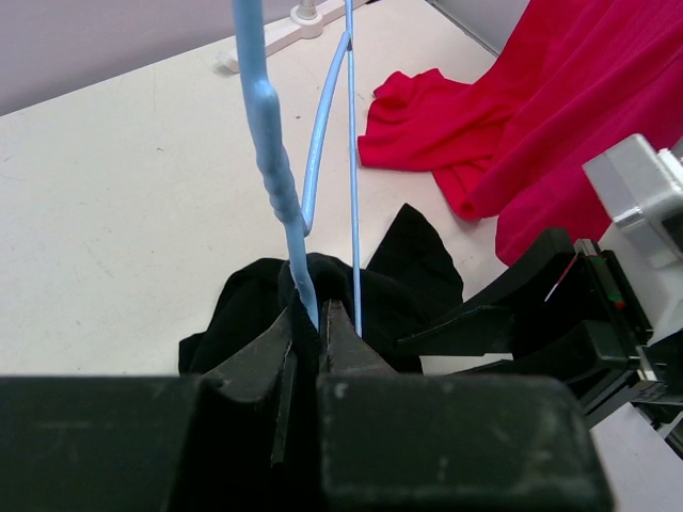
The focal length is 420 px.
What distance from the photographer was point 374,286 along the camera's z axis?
455 mm

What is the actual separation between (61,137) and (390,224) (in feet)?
1.557

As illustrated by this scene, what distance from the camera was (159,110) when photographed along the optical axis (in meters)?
0.621

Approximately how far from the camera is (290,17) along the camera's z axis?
72.4cm

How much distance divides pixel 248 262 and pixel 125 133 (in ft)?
0.907

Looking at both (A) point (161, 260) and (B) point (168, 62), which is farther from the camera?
(B) point (168, 62)

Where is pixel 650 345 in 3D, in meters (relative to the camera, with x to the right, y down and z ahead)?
(0.137, 0.037, 0.179)

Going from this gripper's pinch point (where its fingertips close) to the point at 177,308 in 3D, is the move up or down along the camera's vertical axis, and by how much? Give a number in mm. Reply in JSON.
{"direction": "down", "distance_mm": 40}

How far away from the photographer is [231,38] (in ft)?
2.330

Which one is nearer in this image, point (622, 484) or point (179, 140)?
point (622, 484)

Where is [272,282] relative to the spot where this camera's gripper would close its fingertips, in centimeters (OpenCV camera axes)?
(-6.2, 0.8, 31.8)

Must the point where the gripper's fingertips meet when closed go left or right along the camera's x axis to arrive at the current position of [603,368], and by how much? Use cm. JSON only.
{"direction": "right", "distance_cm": 11.6}

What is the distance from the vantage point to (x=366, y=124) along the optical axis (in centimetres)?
64.4

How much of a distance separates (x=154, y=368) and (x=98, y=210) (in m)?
0.226

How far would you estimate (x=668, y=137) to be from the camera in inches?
12.02

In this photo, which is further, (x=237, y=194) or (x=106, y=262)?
(x=237, y=194)

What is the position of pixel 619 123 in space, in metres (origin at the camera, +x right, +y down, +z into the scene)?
(0.229, -0.109, 0.331)

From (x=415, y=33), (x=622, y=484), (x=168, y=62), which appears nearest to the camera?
(x=622, y=484)

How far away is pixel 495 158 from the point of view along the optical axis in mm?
593

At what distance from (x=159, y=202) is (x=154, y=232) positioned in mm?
46

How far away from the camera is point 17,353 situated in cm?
44.4

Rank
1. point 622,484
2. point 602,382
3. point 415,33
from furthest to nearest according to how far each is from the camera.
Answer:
point 415,33 > point 622,484 > point 602,382

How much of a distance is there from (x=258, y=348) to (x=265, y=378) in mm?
20

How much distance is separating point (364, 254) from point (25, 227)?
42.3 cm

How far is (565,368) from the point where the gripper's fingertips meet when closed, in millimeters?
119

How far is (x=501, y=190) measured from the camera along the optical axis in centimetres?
48.7

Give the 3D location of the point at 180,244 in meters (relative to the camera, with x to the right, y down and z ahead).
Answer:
(-0.191, -0.019, 0.522)
